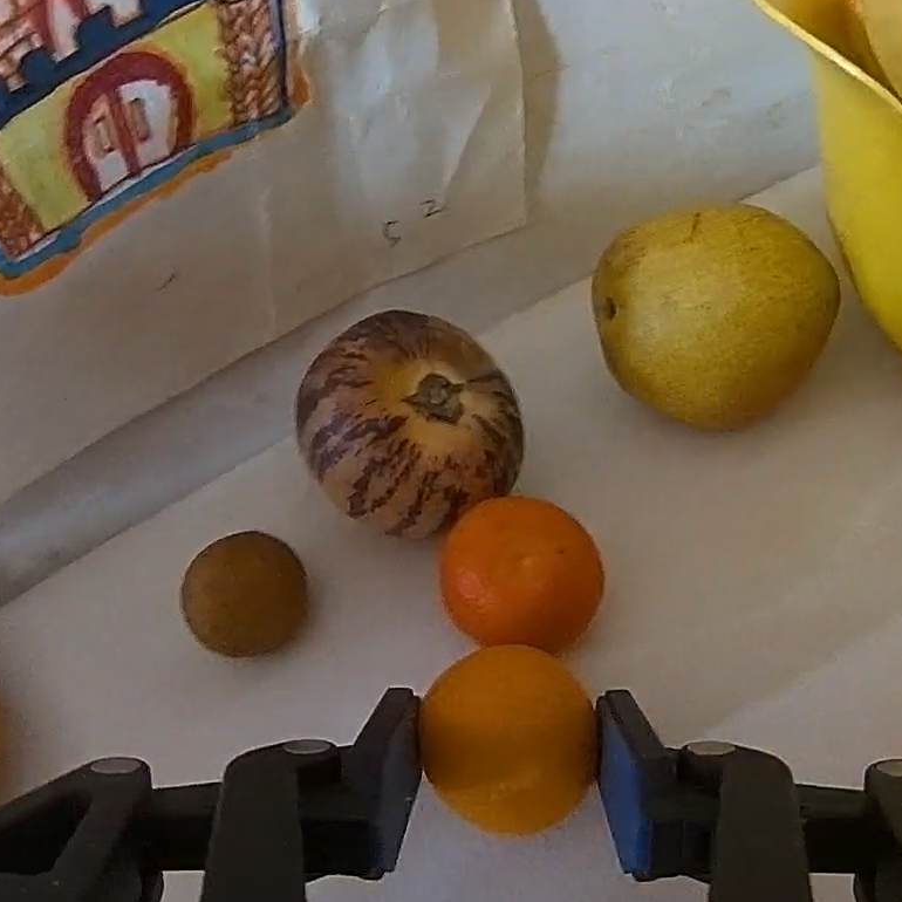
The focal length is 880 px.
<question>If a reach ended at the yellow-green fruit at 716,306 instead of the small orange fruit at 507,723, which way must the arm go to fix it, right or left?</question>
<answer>Left.</answer>
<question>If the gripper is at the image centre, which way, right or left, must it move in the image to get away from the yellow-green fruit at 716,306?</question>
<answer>Left.</answer>
